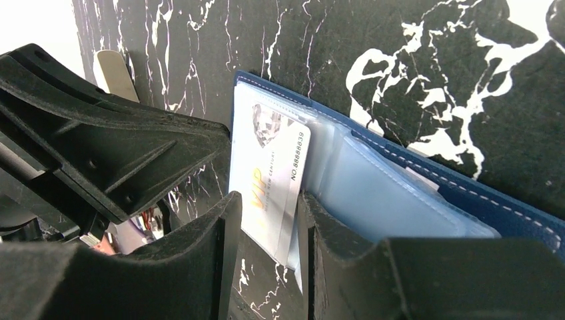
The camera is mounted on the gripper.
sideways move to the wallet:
right: 49 mm
